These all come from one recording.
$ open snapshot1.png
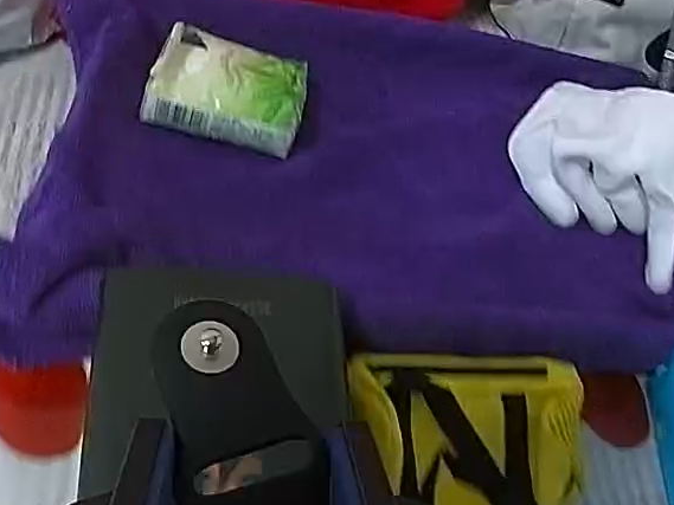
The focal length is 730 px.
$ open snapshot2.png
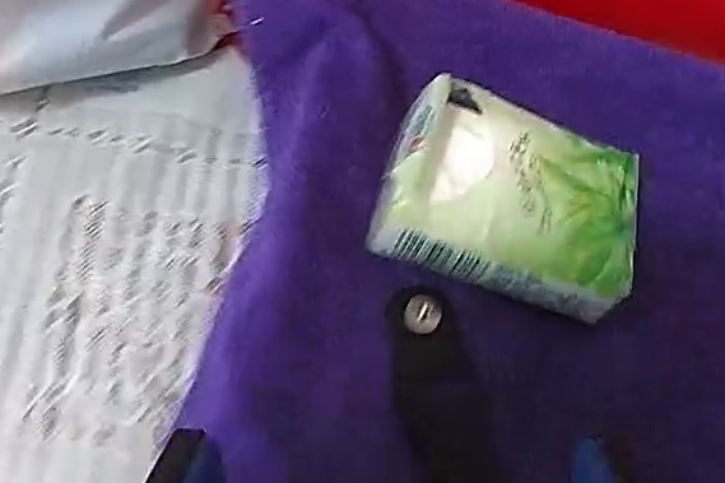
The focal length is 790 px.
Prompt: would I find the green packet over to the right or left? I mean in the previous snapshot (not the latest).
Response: left

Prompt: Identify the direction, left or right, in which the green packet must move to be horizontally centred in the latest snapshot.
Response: left

